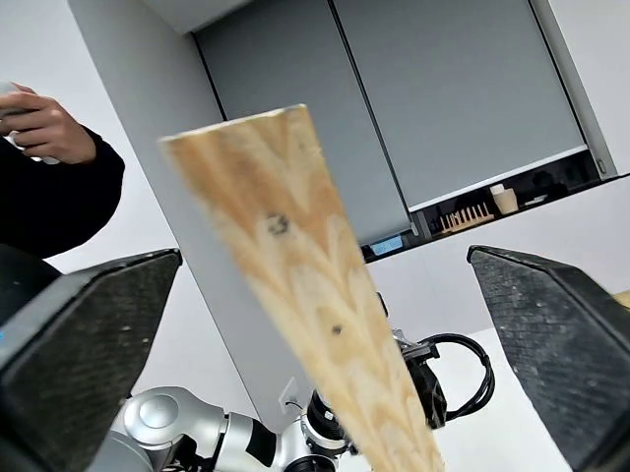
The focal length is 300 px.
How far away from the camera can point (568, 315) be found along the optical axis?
0.06 meters

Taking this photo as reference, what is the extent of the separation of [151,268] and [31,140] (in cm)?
41.0

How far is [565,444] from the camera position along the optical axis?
61mm

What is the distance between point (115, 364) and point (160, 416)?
340 millimetres

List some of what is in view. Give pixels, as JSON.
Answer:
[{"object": "wooden bar", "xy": [315, 325]}]

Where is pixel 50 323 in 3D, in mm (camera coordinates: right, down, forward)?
(-45, 13, 49)

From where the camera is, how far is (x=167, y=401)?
1.128ft

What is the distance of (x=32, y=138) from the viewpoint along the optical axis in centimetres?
34.1

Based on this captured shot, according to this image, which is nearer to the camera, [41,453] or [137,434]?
[41,453]

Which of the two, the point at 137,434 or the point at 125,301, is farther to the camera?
the point at 137,434

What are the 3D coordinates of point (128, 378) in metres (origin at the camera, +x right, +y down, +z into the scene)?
(-0.044, 0.030, 0.068)

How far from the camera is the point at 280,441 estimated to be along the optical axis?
1.254 feet

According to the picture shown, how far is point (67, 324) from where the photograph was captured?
52mm

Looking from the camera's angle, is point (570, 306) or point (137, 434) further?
point (137, 434)

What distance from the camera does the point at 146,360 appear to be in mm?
76

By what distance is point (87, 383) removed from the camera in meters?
0.06

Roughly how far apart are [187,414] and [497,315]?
1.227 ft
